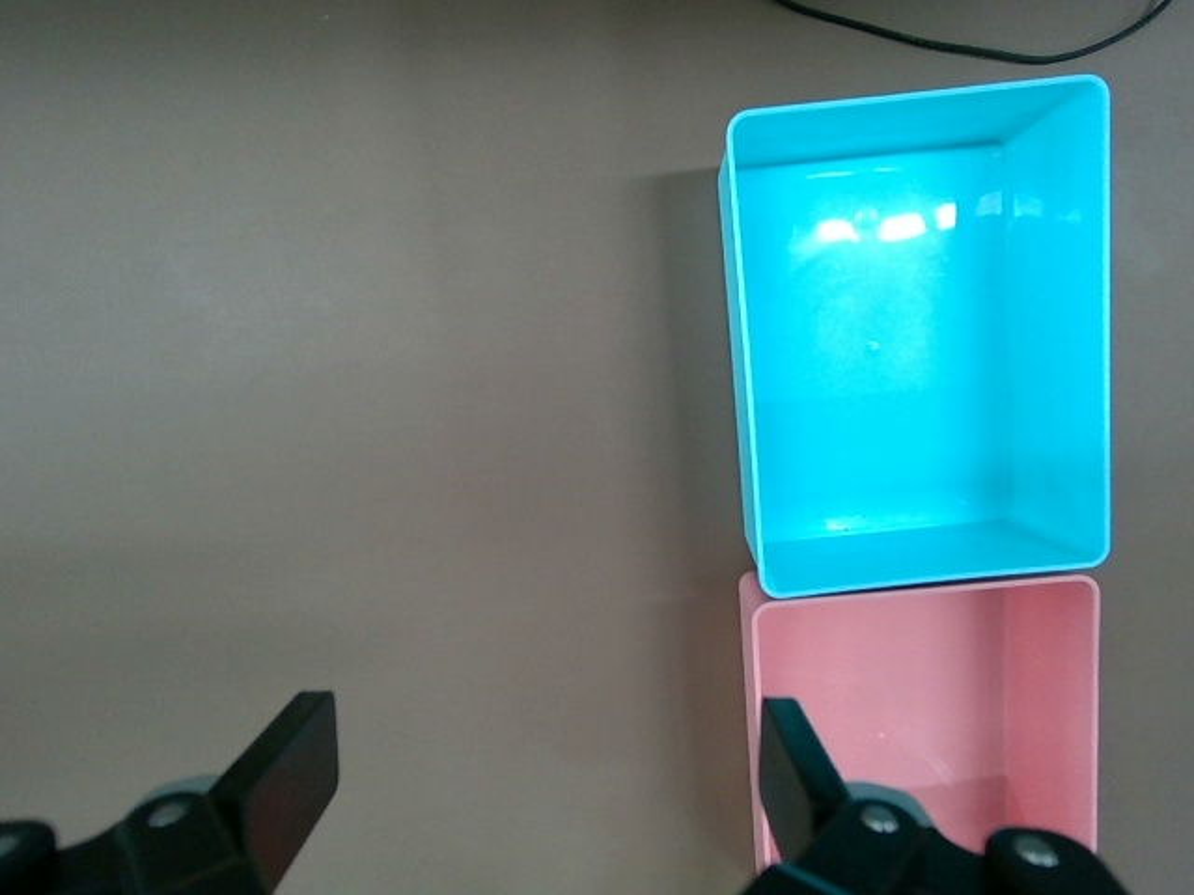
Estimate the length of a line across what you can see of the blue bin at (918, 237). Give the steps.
Actual span ~ 32.1 cm
Edge pixels: (910, 94), (947, 580)
Apparent span = sqrt((947 - 910)**2 + (580 - 94)**2) = 487 px
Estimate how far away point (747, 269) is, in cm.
56.3
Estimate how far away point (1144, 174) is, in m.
0.553
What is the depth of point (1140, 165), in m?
0.552
